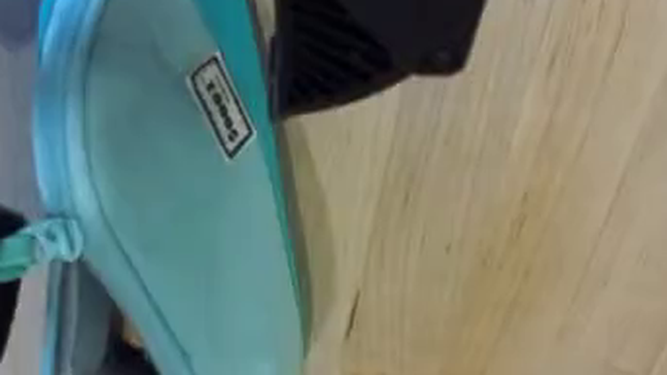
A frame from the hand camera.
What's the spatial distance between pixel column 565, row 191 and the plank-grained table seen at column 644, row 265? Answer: It comes to 51 millimetres.
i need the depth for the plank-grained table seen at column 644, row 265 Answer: I'd say 314 millimetres.
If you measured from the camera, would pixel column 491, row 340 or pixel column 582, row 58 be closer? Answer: Pixel column 582, row 58, it seems.
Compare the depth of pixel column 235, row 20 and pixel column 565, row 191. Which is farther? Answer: That would be pixel column 565, row 191.
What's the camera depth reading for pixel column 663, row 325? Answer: Its depth is about 330 millimetres.
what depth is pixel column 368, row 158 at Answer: I'd estimate 292 millimetres.
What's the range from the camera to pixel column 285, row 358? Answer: It's about 281 millimetres away.
